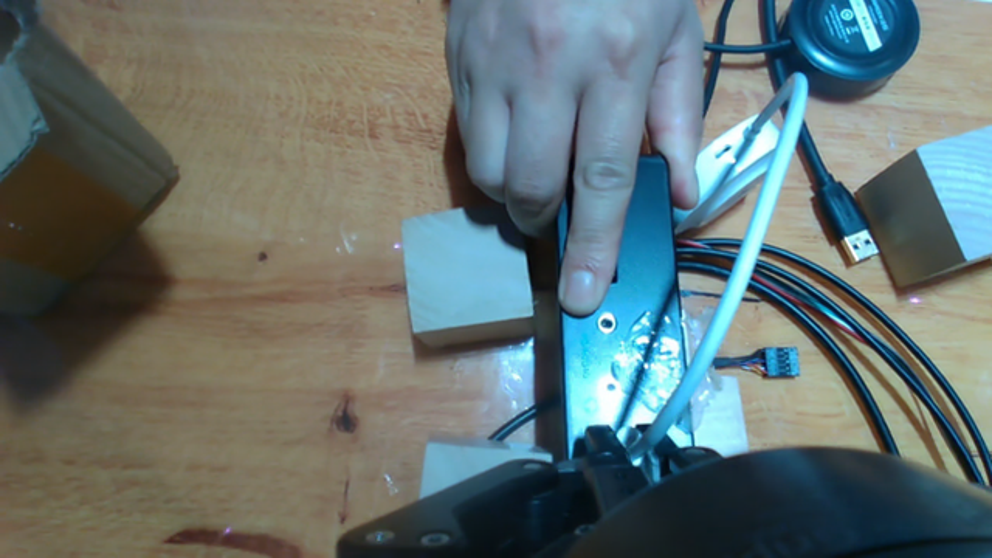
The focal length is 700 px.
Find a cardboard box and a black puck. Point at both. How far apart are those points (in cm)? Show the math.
Cardboard box: pixel (87, 169), depth ≈ 28.2 cm
Black puck: pixel (856, 36), depth ≈ 32.4 cm
Difference in the image plane ≈ 33.6 cm
Depth difference = 32.4 - 28.2 = 4.2 cm
Distance = sqrt(difference in the image plane^2 + depth difference^2) = sqrt(33.6^2 + 4.2^2) = 33.9 cm
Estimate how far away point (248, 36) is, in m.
0.357
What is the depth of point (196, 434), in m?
0.314
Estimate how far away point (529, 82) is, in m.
0.218
